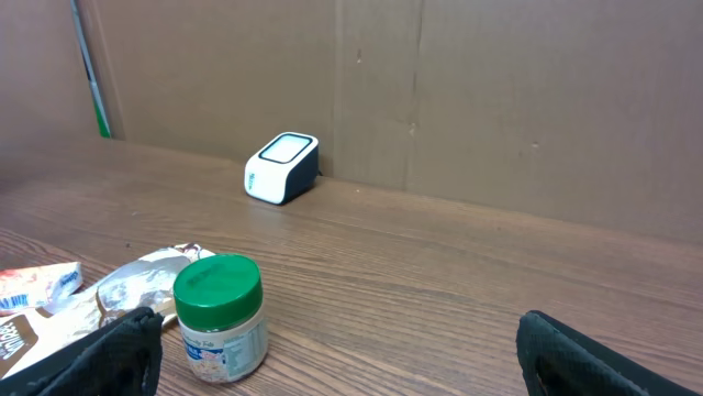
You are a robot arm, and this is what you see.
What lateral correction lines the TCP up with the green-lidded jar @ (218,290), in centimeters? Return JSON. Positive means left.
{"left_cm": 9.8}
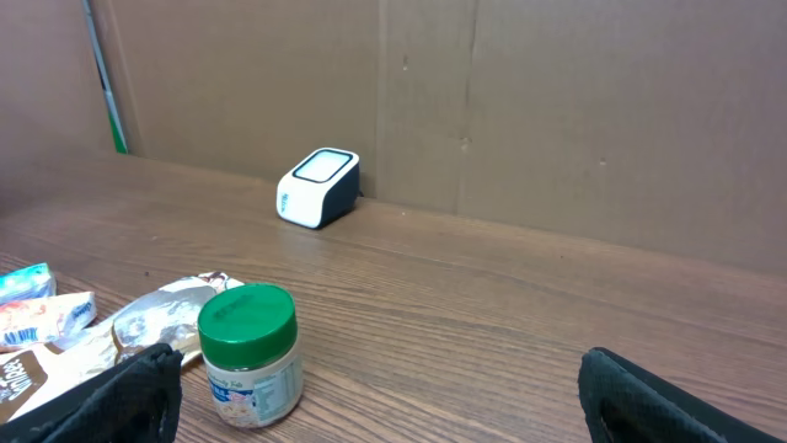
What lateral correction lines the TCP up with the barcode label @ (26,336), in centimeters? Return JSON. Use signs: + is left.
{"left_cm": 31.2}
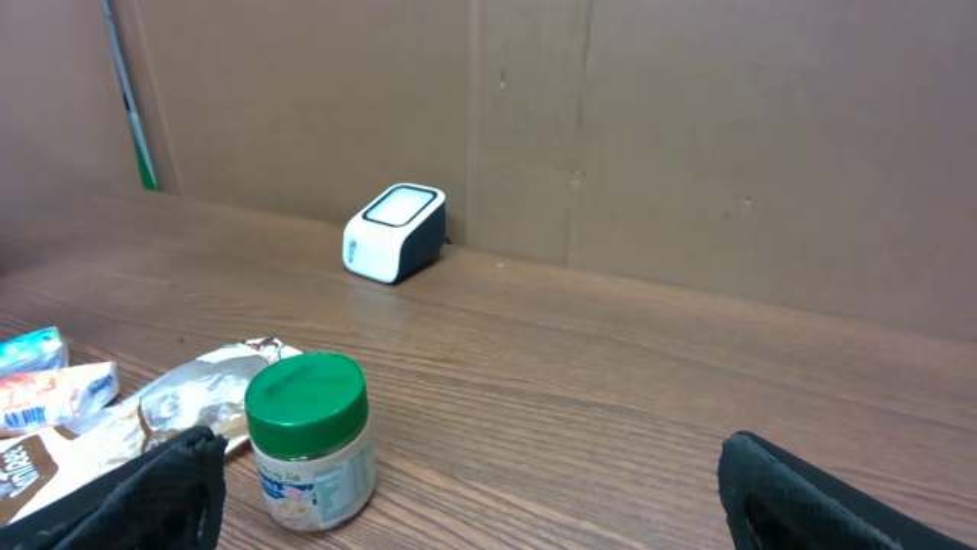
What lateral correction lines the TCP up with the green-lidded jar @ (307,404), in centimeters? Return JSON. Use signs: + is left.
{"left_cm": 9.6}
